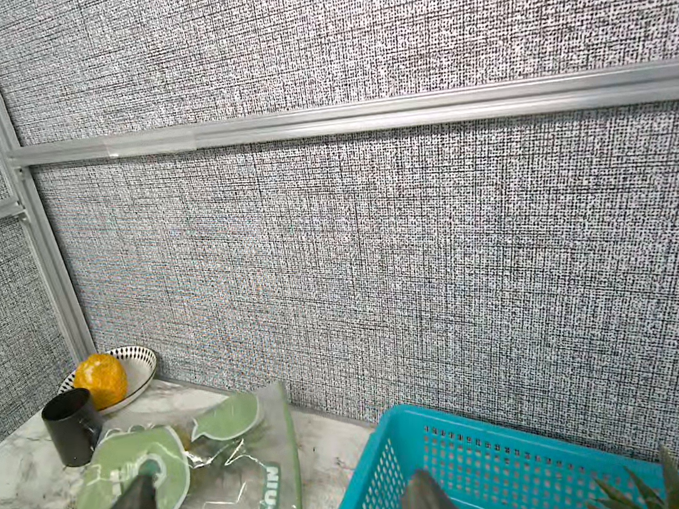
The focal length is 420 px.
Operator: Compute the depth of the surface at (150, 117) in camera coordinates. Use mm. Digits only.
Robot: 665
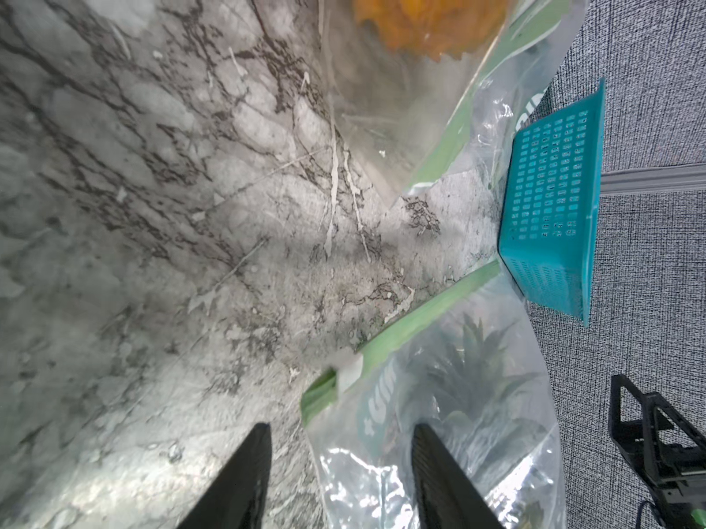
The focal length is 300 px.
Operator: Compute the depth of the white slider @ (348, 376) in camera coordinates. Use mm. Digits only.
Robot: 185
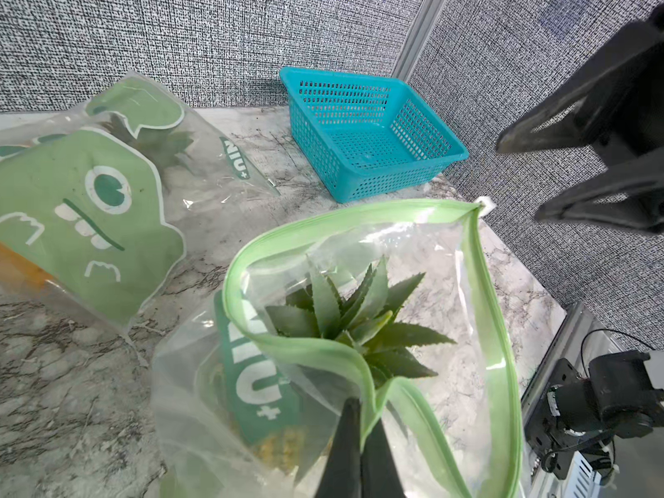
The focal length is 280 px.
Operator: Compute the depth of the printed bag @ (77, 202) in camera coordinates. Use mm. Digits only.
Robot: 270
